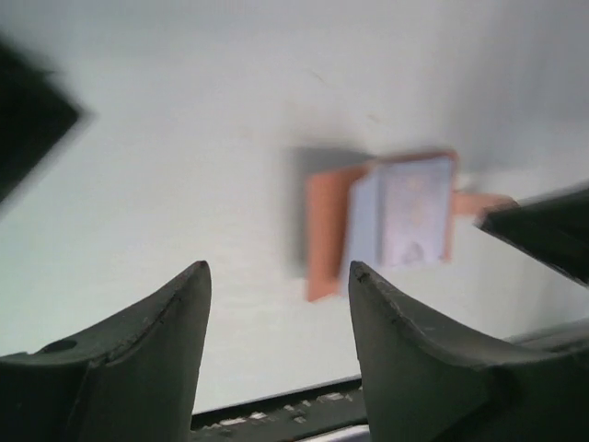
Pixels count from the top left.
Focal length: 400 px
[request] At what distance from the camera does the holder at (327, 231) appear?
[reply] 32.6 cm.
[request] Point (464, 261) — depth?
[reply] 40.2 cm.
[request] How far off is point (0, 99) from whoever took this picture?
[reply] 20.4 cm.
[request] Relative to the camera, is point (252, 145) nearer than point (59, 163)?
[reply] No.
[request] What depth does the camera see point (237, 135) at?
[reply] 28.1 cm.
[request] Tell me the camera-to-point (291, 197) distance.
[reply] 31.1 cm.
